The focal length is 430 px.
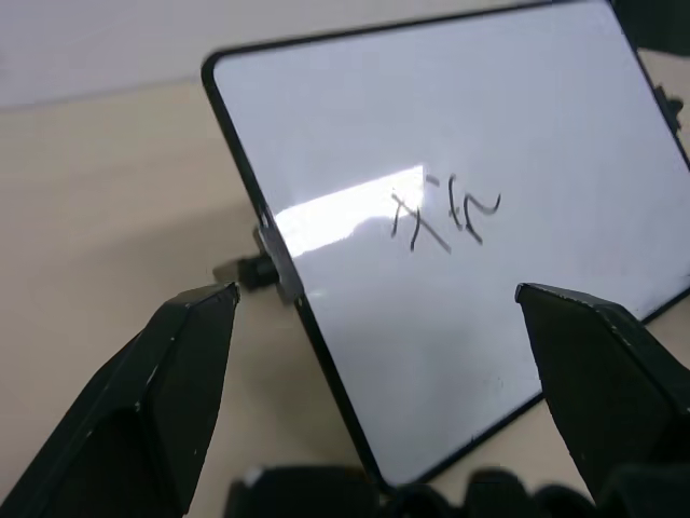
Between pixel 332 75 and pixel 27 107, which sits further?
pixel 27 107

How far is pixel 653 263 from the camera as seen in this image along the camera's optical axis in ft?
0.809

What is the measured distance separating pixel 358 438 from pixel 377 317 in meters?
0.048

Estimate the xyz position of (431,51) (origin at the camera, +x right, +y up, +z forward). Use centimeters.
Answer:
(4.4, 10.6, 21.5)

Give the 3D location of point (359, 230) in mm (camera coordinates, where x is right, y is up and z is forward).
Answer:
(6, 13, 183)

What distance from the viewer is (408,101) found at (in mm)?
204

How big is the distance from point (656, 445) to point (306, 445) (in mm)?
151

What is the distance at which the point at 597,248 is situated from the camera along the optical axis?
0.761 feet

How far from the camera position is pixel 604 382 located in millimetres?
73

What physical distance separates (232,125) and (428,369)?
0.130 m

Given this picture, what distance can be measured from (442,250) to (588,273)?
91 mm

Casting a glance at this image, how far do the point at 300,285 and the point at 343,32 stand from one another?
0.399 feet

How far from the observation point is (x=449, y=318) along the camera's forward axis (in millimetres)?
190

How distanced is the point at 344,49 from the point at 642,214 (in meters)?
0.198

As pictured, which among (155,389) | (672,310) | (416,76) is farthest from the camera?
(672,310)

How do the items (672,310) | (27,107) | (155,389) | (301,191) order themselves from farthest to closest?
(27,107), (672,310), (301,191), (155,389)

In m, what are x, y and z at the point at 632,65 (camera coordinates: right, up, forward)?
(0.186, 0.127, 0.273)

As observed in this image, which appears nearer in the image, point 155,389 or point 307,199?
point 155,389

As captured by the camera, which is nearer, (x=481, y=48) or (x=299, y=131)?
(x=299, y=131)

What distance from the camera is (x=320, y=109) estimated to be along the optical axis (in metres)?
0.186

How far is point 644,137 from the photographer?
10.42 inches

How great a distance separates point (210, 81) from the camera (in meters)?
0.171

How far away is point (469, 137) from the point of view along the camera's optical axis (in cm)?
21.3
